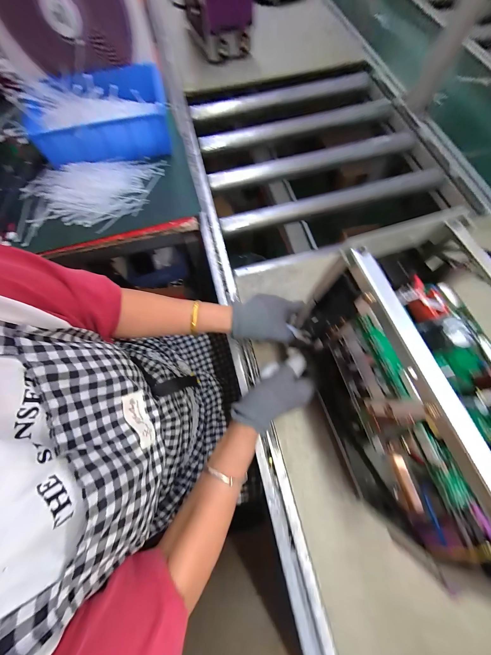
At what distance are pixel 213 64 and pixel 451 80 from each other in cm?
70.4

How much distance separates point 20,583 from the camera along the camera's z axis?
0.147 metres

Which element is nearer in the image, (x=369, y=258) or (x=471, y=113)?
(x=369, y=258)

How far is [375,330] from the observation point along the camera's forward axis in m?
0.228

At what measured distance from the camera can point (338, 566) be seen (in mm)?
310

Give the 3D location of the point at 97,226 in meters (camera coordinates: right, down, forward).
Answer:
(-0.324, -0.221, 0.492)

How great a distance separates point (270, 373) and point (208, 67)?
1020 millimetres

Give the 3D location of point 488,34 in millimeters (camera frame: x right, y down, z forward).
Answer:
(872, -1050, 807)

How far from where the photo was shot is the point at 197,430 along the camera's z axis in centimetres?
45.6

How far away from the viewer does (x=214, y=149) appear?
65.2cm

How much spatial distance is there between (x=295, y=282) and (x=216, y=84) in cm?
75.2

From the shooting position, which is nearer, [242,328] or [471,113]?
[242,328]

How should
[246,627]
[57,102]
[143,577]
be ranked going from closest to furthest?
[143,577] → [246,627] → [57,102]

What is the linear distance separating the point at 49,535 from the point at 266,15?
145.8 cm

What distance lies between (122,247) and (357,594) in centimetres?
72.4

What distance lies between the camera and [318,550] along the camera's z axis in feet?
1.036

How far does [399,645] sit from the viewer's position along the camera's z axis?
0.935 ft

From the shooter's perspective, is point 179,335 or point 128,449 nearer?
point 128,449

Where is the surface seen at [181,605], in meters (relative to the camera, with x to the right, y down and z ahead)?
(-0.066, 0.286, 0.232)

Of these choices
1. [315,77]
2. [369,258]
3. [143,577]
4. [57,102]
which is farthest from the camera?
[315,77]

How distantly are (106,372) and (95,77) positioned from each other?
0.675 m

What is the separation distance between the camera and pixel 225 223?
543mm

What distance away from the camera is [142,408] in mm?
289
